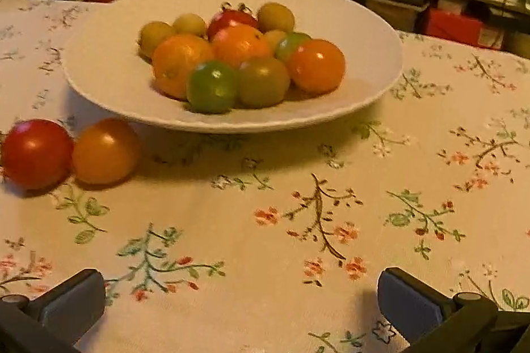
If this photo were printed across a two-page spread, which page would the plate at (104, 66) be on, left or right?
left
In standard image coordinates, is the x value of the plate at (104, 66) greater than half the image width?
no
